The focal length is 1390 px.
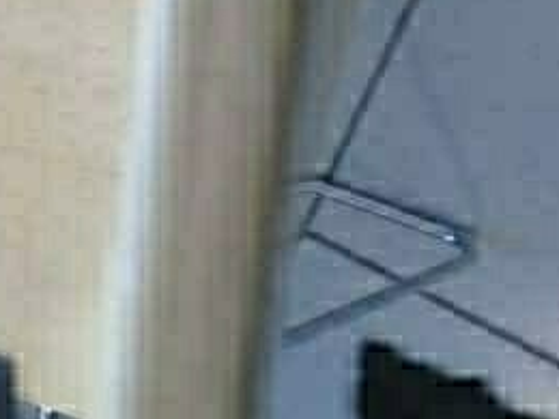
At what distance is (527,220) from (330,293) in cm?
15.4

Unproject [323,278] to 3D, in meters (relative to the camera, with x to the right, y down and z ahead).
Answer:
(0.032, 0.050, 1.014)

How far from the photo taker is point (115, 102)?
0.526 metres

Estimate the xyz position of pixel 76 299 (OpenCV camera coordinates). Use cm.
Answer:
(-8.3, 3.7, 56.3)

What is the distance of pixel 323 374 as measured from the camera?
3.431 feet

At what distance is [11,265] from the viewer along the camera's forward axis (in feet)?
1.856

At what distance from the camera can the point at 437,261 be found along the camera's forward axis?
98.9 centimetres

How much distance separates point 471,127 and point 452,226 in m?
0.074

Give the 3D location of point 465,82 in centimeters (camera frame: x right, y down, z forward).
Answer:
(12.3, -8.4, 93.6)

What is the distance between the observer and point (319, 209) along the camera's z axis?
0.991 m

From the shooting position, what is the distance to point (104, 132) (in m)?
0.534

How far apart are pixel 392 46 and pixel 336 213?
0.128m

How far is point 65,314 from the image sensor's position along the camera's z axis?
566mm

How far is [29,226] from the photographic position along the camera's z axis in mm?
557

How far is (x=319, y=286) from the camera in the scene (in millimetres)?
1018

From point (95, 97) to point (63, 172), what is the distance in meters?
0.036
